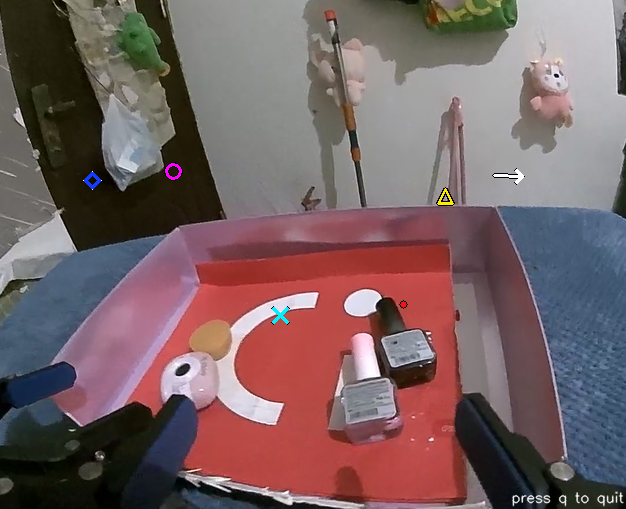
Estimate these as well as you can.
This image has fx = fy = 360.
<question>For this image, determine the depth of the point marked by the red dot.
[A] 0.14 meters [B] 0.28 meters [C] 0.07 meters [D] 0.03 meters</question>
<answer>B</answer>
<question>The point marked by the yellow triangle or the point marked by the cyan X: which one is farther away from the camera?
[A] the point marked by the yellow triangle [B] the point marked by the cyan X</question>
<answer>A</answer>
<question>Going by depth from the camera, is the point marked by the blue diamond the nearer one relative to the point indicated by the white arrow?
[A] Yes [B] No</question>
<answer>A</answer>
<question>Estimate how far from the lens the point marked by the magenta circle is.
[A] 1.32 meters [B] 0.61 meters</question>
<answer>A</answer>
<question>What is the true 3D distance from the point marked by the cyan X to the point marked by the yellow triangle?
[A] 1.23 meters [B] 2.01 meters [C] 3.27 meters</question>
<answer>A</answer>
